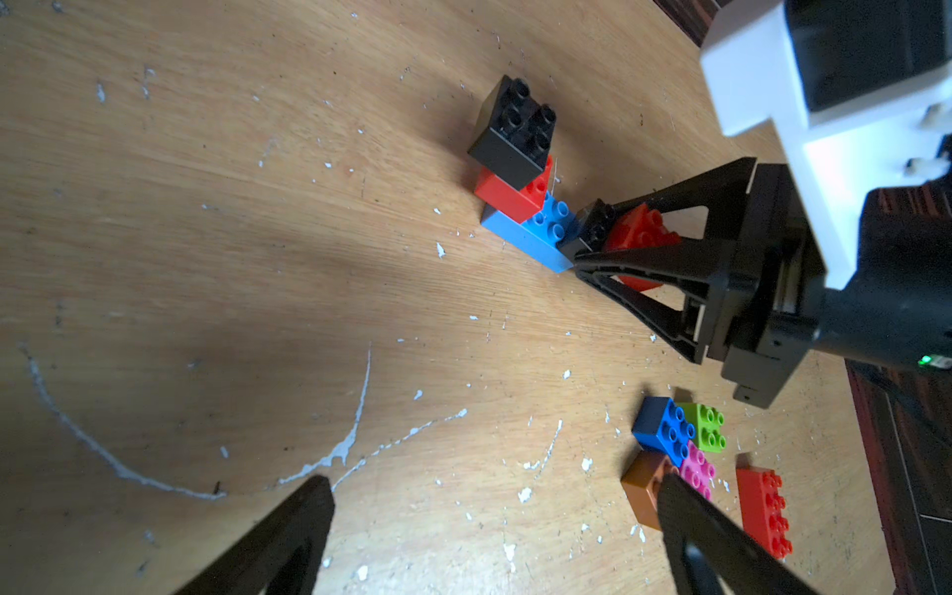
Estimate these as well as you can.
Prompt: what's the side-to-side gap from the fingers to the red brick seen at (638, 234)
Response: Estimate: 3.1 inches right.

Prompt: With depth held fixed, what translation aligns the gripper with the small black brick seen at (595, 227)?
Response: 2.5 inches right and 1.4 inches up in the tool frame.

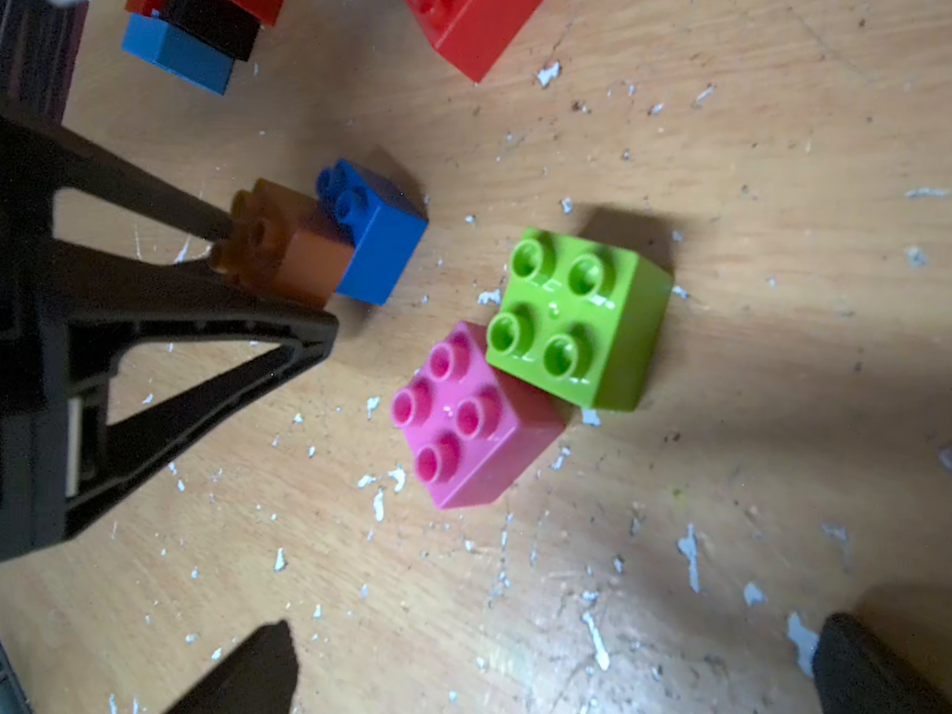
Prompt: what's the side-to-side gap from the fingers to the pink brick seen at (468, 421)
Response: Estimate: 0.7 inches left.

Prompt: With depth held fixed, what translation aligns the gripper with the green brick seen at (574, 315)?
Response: 0.3 inches right and 1.6 inches up in the tool frame.

